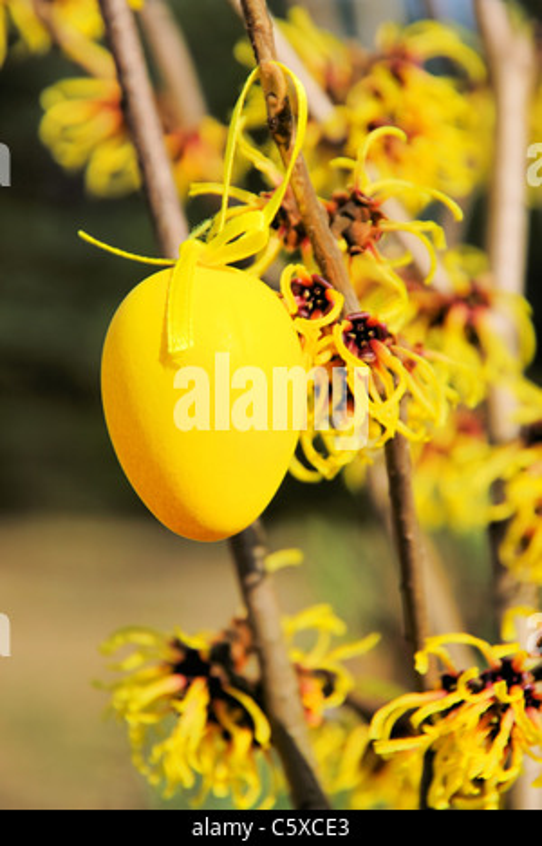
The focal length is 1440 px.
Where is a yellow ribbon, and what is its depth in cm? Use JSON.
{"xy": [221, 232], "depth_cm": 31.3}
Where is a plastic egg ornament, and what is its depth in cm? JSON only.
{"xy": [199, 400], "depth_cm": 30.5}
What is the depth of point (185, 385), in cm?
30.4
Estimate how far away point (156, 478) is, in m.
0.310
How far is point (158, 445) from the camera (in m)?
0.306
